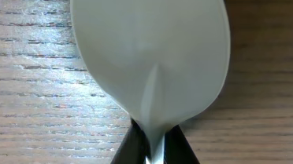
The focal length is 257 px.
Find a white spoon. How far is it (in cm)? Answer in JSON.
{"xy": [149, 19], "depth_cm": 6.7}
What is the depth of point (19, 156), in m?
0.109
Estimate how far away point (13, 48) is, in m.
0.076
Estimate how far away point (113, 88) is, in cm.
8.0
